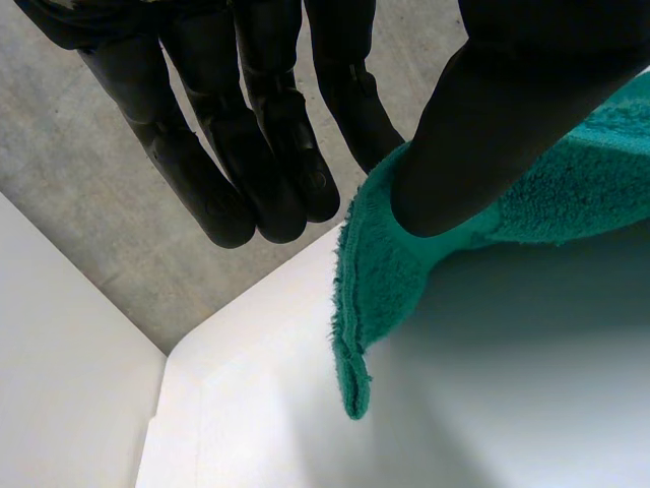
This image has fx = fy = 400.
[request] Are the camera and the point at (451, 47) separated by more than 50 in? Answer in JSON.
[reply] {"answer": false}
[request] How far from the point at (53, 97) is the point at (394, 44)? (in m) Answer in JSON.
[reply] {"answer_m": 0.399}
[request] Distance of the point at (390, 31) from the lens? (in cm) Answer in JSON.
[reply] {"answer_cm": 48.9}
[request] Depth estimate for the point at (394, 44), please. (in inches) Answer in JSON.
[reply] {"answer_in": 19.5}
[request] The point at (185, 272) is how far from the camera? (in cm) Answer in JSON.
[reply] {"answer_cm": 52.8}
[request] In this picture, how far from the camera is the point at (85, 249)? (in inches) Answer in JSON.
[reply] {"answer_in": 19.2}
